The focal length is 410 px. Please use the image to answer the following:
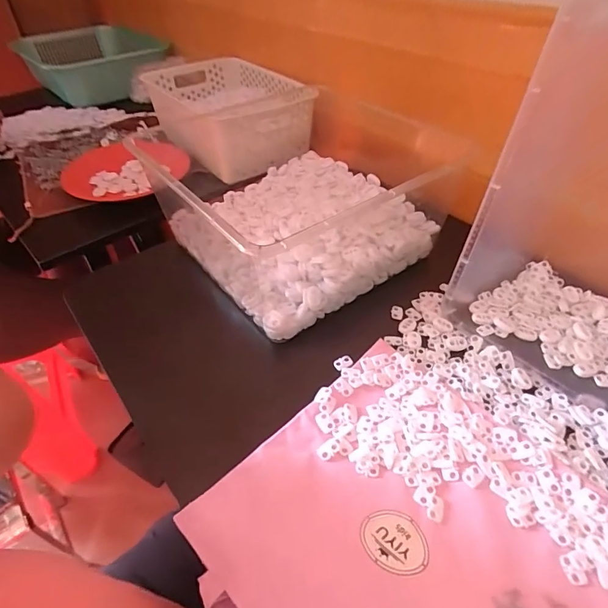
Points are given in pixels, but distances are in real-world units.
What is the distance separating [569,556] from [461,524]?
71 millimetres

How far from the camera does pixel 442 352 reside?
16.19 inches

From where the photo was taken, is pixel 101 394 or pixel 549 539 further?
pixel 101 394

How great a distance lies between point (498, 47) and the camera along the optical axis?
2.260 ft

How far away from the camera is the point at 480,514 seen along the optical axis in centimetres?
30.1

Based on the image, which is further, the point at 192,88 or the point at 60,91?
the point at 60,91

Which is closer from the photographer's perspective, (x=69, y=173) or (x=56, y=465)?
(x=69, y=173)

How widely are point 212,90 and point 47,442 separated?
0.94 m

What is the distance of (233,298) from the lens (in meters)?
0.46

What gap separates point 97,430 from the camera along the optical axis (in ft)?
4.38

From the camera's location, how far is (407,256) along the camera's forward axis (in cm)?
48.9

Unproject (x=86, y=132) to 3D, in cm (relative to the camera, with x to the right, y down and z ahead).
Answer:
(-41.6, -32.9, 77.8)

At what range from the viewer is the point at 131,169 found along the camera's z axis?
0.66 metres

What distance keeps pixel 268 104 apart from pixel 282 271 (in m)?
0.30

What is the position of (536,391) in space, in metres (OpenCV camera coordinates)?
(0.215, 0.081, 0.376)

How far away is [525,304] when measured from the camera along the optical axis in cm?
44.7

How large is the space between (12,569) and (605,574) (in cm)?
35.9

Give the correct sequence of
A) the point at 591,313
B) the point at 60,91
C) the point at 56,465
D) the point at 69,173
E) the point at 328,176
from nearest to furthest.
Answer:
the point at 591,313
the point at 328,176
the point at 69,173
the point at 60,91
the point at 56,465

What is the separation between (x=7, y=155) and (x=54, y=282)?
242 millimetres

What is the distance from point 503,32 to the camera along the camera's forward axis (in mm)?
665

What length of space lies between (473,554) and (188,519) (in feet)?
0.67

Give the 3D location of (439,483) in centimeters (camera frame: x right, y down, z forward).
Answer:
(10.6, 14.1, 31.8)

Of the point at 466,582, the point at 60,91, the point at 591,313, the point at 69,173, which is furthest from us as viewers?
the point at 60,91
